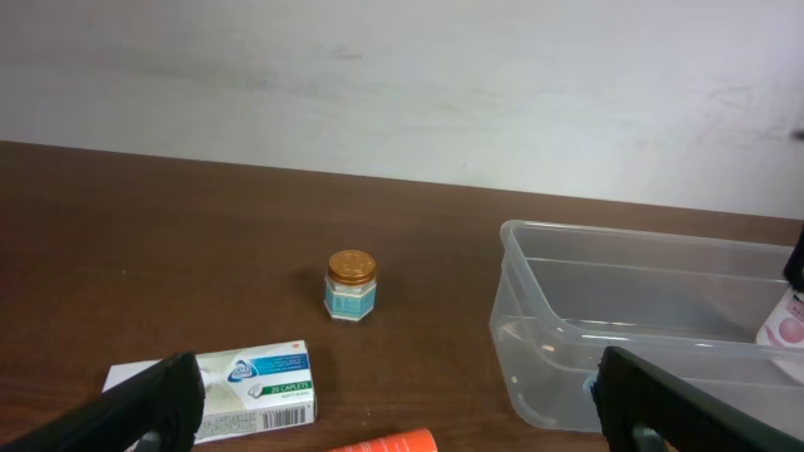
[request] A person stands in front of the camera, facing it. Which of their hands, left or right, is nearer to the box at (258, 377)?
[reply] Right.
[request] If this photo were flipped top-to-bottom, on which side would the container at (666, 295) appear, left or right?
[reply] Right.
